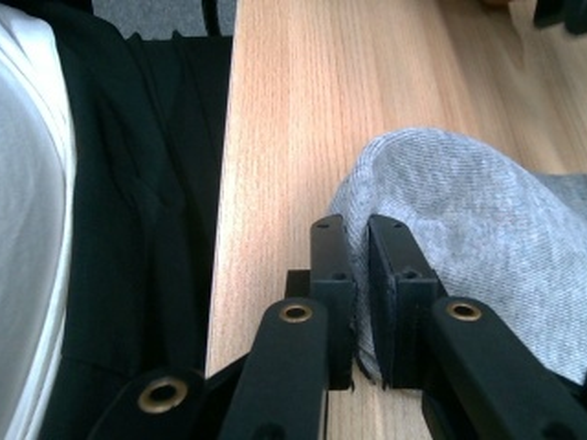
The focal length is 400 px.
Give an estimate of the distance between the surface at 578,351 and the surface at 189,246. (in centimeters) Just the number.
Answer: 15.3
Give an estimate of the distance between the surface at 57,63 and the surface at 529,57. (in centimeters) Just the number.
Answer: 21.5
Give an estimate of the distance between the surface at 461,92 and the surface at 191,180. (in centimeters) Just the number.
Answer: 13.1
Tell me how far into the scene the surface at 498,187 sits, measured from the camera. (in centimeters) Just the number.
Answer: 10.9
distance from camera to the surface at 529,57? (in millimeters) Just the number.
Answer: 174
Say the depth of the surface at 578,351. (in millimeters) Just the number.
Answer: 89
